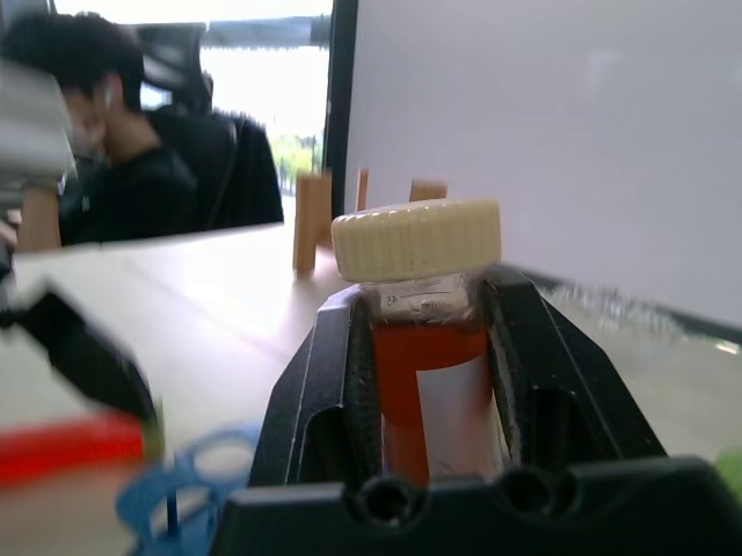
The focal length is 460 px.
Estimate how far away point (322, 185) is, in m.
0.616
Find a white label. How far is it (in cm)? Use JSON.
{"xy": [465, 445], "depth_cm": 9.2}
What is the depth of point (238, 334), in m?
0.438
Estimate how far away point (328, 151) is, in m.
1.044
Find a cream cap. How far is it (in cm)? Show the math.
Location: (446, 236)
Edges: (335, 252), (499, 228)
Size in the image = √((499 − 335)² + (252 − 228)²) = 166 px
Physical size ≈ 3.0 cm
Depth = focal length × physical size ÷ size in the image = 460 × 3.0 ÷ 166 = 8.3 cm
